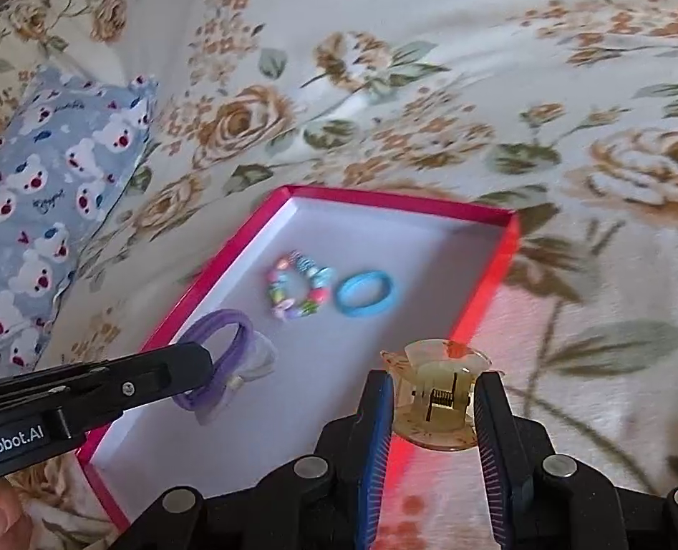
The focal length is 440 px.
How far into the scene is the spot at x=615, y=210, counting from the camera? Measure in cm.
approximately 23.9 cm
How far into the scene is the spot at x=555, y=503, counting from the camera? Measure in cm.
approximately 6.7 cm
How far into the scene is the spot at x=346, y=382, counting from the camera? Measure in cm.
approximately 25.2 cm
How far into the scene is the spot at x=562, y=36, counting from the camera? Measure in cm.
approximately 38.4 cm
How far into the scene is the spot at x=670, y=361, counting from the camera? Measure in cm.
approximately 16.4 cm
